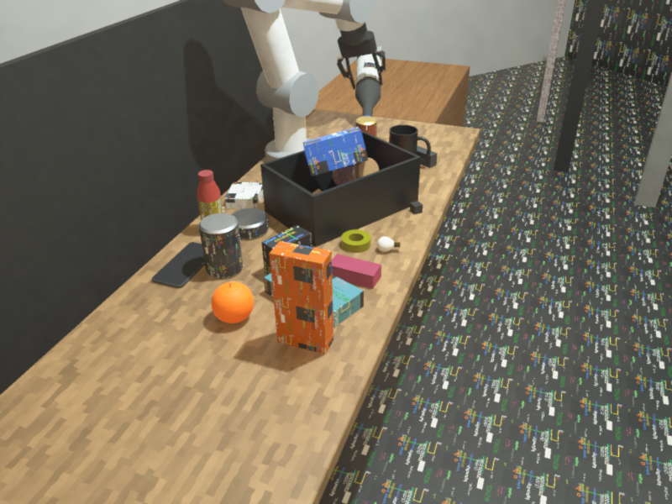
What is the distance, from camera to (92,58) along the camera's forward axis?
1.207m

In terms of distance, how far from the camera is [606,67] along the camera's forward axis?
4436 mm

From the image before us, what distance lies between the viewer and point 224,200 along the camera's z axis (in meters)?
1.455

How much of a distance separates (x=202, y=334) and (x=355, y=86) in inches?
40.65

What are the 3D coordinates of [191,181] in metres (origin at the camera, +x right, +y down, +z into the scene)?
(-0.390, -0.189, 1.626)

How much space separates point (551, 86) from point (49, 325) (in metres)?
3.771

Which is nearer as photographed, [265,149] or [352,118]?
[265,149]

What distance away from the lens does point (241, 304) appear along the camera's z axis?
1.034 metres

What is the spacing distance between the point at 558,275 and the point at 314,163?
1.342 meters

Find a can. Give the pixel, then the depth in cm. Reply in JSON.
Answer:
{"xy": [221, 245], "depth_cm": 113.8}

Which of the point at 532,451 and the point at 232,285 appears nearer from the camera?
the point at 232,285

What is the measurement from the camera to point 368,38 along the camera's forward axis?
1645 millimetres

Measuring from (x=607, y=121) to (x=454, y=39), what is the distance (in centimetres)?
117.9

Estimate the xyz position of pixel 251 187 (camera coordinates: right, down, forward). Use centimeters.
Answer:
(-20.3, -15.4, 144.8)

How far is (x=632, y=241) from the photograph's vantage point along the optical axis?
2.478 metres

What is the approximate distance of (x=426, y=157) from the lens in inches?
61.23

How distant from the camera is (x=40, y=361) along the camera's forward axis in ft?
3.269

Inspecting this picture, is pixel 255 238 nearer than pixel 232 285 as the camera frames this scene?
No

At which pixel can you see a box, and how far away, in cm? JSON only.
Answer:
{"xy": [302, 296], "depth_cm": 94.8}
